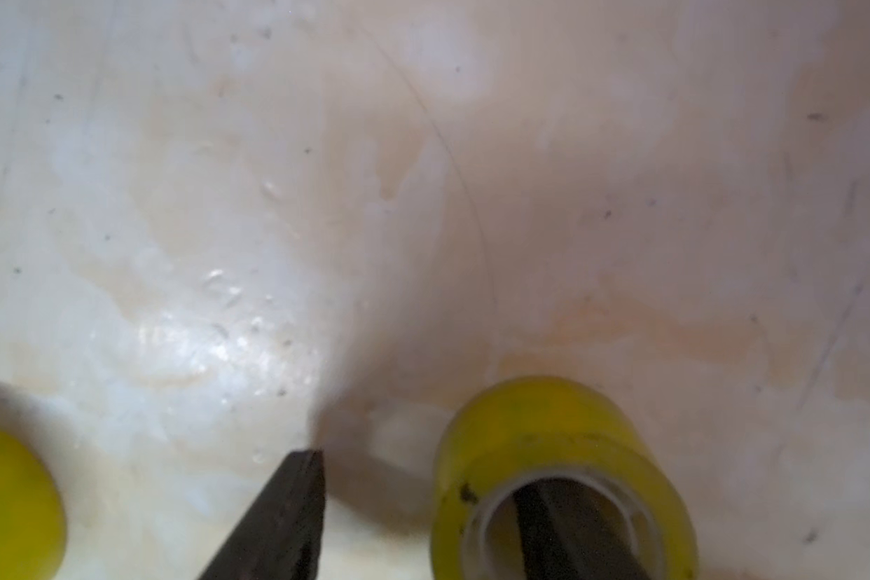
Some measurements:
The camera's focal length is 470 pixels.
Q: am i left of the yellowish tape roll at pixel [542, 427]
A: yes
